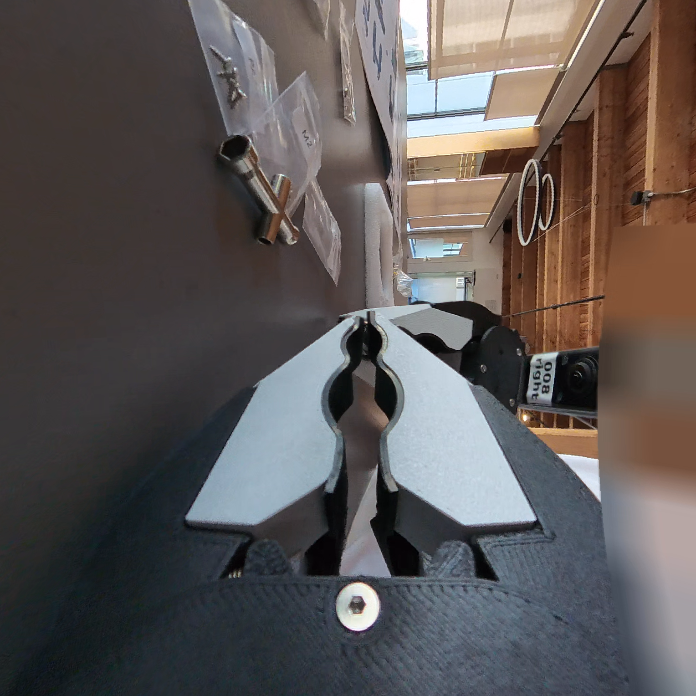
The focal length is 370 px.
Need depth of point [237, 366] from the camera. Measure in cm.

12.1 centimetres.

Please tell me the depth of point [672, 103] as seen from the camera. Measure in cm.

321.0 centimetres.

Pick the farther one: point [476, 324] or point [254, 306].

Point [476, 324].

